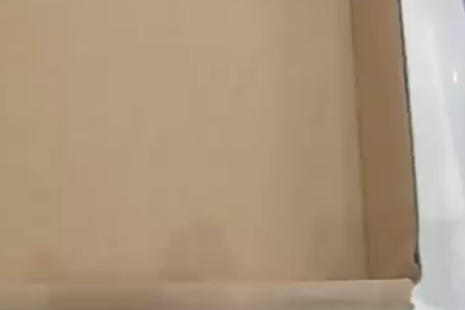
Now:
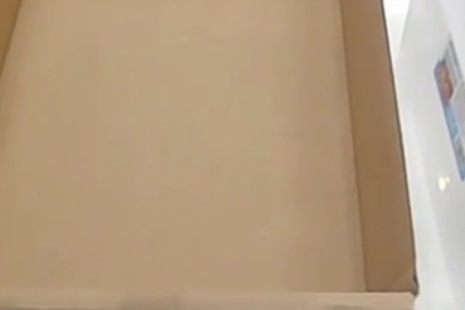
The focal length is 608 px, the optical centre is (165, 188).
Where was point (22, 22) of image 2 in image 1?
out of view
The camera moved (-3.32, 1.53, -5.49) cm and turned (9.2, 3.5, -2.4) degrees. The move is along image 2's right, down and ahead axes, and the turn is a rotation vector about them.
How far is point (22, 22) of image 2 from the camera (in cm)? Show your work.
Same point in image 1: out of view, so can't triangulate
Depth by eye ≈ 37.4 cm
